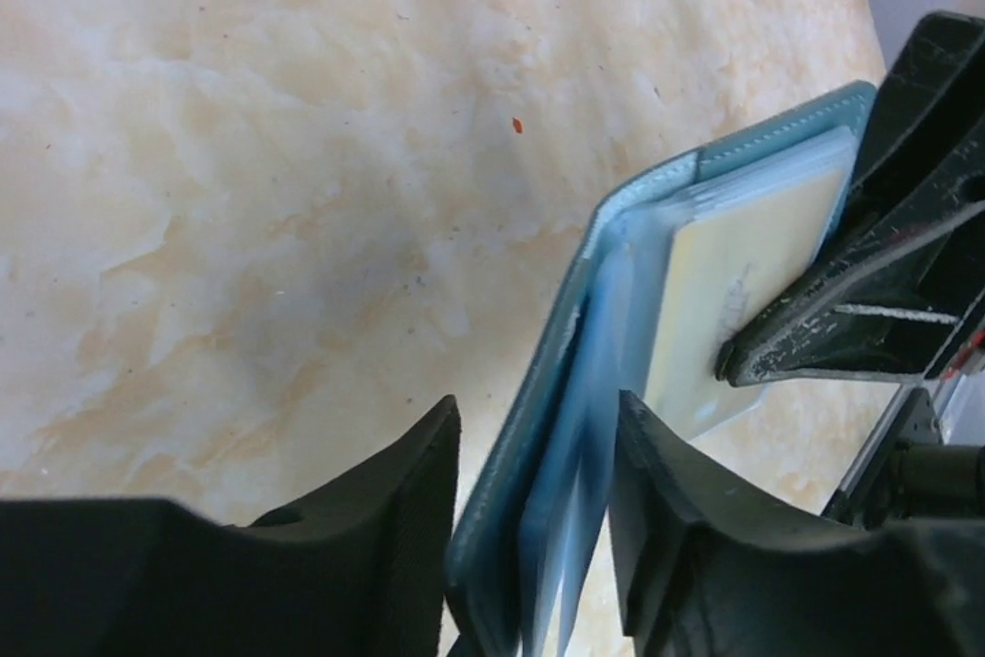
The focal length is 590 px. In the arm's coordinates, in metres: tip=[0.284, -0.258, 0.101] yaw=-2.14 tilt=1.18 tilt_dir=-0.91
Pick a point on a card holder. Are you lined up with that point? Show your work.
Card holder: at (523, 541)
Where the gripper would land if it went straight down: (391, 415)
Gap right in the picture ~ -0.025 m, after correcting for the viewing angle (in raw pixels, the point is right of the landing spot)
Gap up in the picture ~ -0.028 m
Picture right, in the arm's axes = (cos(yaw), sin(yaw)) = (cos(-2.14), sin(-2.14)) = (-0.539, -0.842)
Picture up, in the arm's axes = (-sin(yaw), cos(yaw)) = (0.842, -0.539)
Move = gap right * picture right + gap up * picture up = -0.025 * (-0.539, -0.842) + (-0.028) * (0.842, -0.539) = (-0.010, 0.036) m
Goal = tip + move = (0.284, -0.258) + (-0.010, 0.036) = (0.274, -0.222) m
Length of the move = sqrt((-0.010)**2 + 0.036**2) = 0.037 m
Lined up (within 0.02 m)? 0.037 >= 0.02, so no
